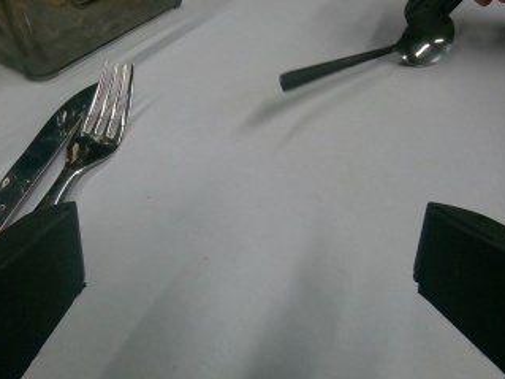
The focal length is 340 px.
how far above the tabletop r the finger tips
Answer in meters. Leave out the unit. 0.037
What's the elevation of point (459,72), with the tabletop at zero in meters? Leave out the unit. 0.000
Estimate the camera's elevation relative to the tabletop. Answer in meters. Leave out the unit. 0.128
